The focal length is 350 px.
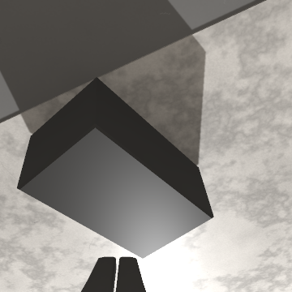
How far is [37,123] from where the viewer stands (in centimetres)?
14.6

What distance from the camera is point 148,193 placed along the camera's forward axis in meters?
0.132

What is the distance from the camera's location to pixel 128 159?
0.120 metres

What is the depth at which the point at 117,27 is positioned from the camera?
0.407 ft

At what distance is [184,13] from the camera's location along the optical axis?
12.3 cm

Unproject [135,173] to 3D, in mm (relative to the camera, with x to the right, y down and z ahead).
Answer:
(-4, 10, 125)

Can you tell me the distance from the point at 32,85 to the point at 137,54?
0.141 feet

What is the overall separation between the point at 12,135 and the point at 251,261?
0.568 feet

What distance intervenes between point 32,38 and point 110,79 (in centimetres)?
3.2

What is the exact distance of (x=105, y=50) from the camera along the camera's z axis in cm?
12.9

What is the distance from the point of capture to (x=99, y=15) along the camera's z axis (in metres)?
0.121

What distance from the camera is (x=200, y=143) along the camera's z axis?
161 mm

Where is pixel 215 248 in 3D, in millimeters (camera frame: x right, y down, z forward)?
(44, 65, 218)

